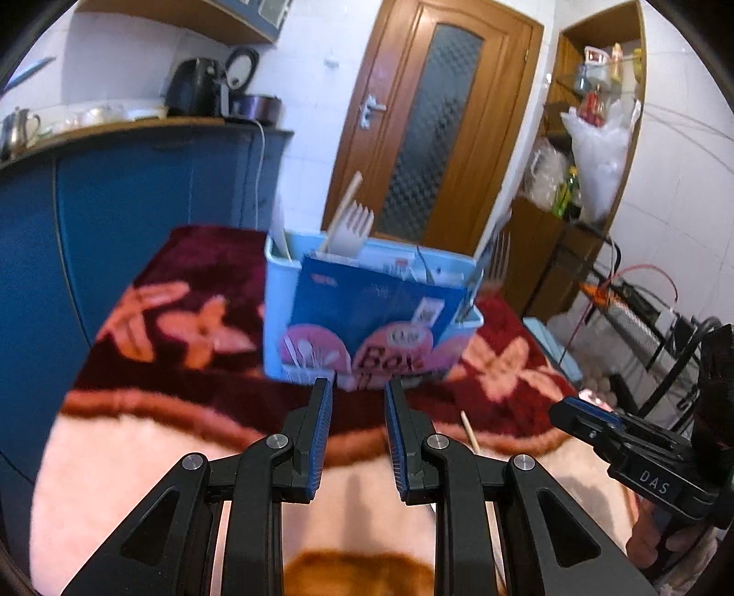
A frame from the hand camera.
farthest of the wooden door @ <436, 114> and the light blue utensil box @ <368, 316>: The wooden door.
the light blue utensil box @ <368, 316> to the point at <369, 82> dist: 142.1cm.
depth of the point at <360, 85>: 106.1cm.
viewer distance to the point at <542, 408>: 26.7cm.
straight-line distance the wooden door @ <436, 114> to the point at <140, 262>: 138.9cm.
